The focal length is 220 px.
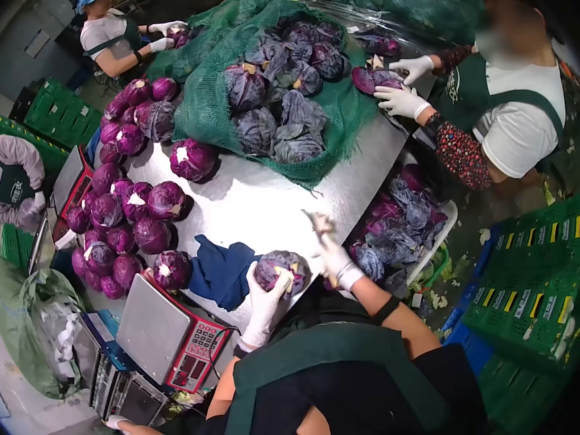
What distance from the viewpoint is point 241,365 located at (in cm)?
27.4

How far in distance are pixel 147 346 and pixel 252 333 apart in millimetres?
360

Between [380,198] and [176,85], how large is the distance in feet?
2.985

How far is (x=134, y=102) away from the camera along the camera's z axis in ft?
2.067

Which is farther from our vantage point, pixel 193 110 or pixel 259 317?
pixel 193 110

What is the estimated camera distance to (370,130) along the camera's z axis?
618 millimetres

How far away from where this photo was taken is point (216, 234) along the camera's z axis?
1.975 ft

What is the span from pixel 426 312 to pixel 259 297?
1289 millimetres

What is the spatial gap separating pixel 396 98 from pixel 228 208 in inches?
22.71

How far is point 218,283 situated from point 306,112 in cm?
49.4

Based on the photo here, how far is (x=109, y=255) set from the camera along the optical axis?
52.5cm

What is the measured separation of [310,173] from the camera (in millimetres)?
539

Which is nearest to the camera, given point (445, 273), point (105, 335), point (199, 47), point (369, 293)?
point (369, 293)

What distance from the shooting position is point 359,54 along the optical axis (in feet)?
2.152

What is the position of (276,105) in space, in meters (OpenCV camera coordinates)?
(-0.035, -0.324, 0.589)

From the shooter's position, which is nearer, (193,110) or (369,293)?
(369,293)

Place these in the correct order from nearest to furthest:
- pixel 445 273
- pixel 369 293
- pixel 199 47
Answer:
pixel 369 293 → pixel 199 47 → pixel 445 273

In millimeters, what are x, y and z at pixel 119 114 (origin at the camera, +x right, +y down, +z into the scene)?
(-704, -435, 654)

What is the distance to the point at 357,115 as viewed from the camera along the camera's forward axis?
0.605 meters

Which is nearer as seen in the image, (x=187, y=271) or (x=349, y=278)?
(x=349, y=278)

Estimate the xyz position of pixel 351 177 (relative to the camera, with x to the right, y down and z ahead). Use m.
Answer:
(0.170, -0.108, 0.590)

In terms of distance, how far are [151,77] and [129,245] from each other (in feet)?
2.395

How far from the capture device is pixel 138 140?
0.652 meters
